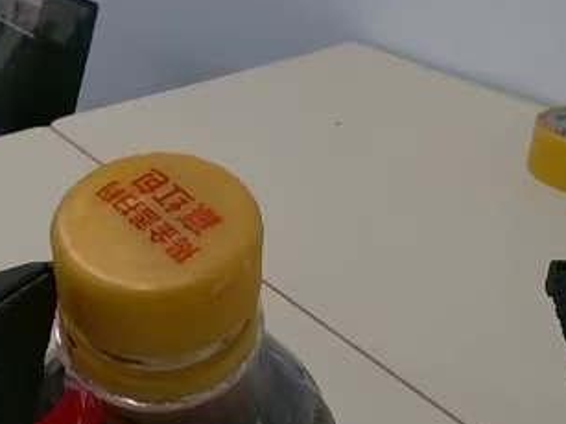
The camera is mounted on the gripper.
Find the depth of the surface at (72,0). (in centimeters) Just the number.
86.6

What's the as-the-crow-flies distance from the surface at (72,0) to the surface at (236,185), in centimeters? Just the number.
84.0

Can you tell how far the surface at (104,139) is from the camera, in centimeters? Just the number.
64.0

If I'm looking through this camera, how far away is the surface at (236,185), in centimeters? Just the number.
10.5

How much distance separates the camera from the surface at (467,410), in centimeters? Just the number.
35.5

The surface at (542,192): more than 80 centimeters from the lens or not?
no

